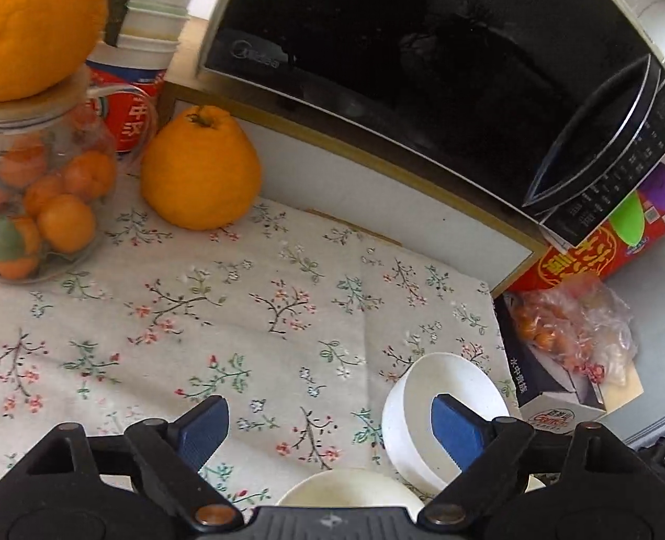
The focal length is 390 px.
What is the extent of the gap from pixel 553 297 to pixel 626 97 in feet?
1.328

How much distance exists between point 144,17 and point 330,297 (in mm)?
278

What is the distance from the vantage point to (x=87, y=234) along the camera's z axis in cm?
22.7

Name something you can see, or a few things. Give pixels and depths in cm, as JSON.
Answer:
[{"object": "tablecloth", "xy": [228, 321], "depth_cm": 27.2}]

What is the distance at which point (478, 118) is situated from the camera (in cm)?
31.1

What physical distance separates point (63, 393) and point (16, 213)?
0.117 metres

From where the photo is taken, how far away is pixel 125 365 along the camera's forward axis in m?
0.214

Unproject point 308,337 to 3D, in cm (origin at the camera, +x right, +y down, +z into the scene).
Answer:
(-1.8, 5.2, 29.6)

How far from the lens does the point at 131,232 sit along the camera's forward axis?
0.276m

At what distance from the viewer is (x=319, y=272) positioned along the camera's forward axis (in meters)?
0.349

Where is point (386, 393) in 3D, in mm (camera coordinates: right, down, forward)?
(43, 95, 291)

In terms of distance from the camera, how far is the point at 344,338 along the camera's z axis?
312 millimetres

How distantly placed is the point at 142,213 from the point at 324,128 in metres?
0.192

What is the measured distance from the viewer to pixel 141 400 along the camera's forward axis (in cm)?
20.1

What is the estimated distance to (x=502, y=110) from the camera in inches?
12.03

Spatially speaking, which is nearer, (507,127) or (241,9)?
(241,9)

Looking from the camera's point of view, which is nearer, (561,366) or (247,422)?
(247,422)
